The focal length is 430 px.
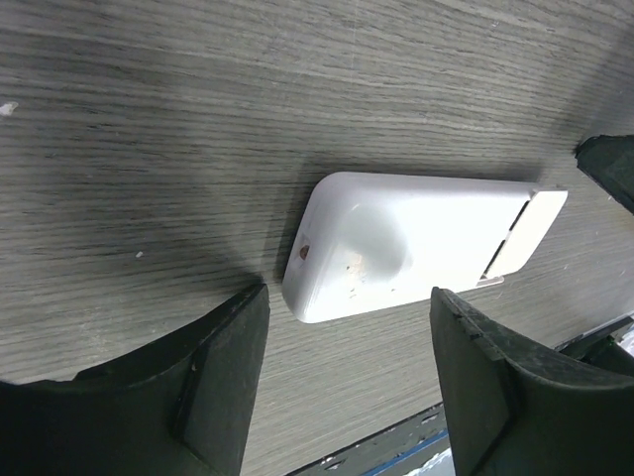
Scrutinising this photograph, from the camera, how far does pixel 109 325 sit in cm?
12.9

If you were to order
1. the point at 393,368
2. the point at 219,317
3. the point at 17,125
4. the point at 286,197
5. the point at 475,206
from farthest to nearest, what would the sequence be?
the point at 393,368 → the point at 475,206 → the point at 286,197 → the point at 219,317 → the point at 17,125

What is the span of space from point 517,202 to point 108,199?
0.493ft

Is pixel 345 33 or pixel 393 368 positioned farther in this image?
pixel 393 368

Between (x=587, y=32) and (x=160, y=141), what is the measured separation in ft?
0.536

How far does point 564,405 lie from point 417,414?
0.301 meters

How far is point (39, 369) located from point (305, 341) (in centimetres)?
9.5

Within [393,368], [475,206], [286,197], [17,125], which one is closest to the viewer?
[17,125]

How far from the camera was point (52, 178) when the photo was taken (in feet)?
0.321

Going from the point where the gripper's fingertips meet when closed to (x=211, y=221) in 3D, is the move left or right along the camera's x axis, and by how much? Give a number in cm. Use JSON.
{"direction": "left", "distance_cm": 4.0}

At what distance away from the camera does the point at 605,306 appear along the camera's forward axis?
1.488ft

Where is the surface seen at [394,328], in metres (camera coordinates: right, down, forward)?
(0.041, 0.048, 0.221)

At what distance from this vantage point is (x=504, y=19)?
5.25 inches

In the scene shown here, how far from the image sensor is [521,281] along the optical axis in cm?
27.4

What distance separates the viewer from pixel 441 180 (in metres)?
0.153

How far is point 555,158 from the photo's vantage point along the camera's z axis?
0.202 metres

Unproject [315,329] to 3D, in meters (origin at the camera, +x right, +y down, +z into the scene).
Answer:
(0.000, 0.039, 0.184)

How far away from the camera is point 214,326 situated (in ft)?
0.338

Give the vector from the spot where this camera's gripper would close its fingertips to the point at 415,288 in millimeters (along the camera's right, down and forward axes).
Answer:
(30, 1, 20)

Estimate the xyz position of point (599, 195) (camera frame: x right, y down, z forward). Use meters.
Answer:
(0.183, -0.027, 0.260)

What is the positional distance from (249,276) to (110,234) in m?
0.046

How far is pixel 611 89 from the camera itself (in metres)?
0.191

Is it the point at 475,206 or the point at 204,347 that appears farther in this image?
the point at 475,206

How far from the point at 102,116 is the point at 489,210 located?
0.446 ft

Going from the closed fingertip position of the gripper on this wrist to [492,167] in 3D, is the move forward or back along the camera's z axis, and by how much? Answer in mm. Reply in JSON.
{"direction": "forward", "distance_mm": 30}

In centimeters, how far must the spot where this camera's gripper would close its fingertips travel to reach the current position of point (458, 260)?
5.6

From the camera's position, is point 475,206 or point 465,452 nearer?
point 465,452
